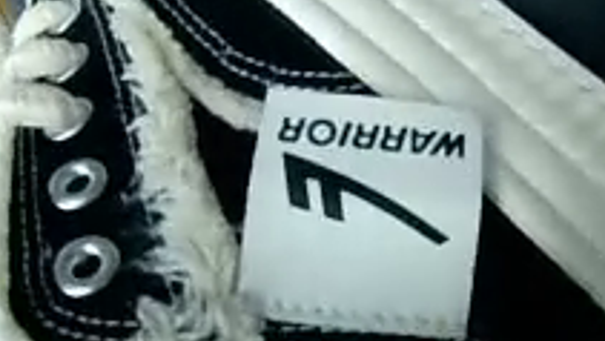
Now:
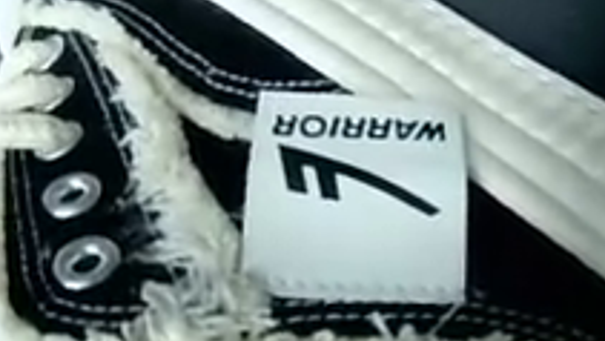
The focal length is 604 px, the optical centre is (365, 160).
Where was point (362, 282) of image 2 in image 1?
[360, 310]
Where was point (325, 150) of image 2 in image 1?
[332, 162]
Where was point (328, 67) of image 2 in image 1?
[348, 56]
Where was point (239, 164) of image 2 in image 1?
[243, 168]
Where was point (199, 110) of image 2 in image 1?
[211, 94]
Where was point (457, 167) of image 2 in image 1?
[473, 186]
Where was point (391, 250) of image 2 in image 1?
[393, 278]
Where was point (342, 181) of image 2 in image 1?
[347, 199]
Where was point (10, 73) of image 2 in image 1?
[25, 32]
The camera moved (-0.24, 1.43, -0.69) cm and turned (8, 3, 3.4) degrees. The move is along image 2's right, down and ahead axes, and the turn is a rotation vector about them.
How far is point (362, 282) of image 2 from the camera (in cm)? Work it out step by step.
Match in image 1: (360, 310)
Lens distortion: small
Corrected for the turn = (360, 310) rotated by (-8, -3, -3.4) degrees = (339, 405)
Shift in y = 405 - 282 = 123 px
Pixels from centre = 405 - 160 = 245 px
Depth = (focal length * move down - pixels from centre * move ahead) / shift = (604 * 1.43 - 245 * (-0.69)) / 123 = (863.72 - (-169.05)) / 123 = 1032.77 / 123 = 8.4 cm
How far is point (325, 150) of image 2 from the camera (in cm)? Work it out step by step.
Match in image 1: (332, 162)
Lens distortion: small
Corrected for the turn = (332, 162) rotated by (-8, -3, -3.4) degrees = (302, 250)
Shift in y = 250 - 150 = 100 px
Pixels from centre = 250 - 160 = 90 px
Depth = (focal length * move down - pixels from centre * move ahead) / shift = (604 * 1.43 - 90 * (-0.69)) / 100 = (863.72 - (-62.1)) / 100 = 925.82 / 100 = 9.3 cm
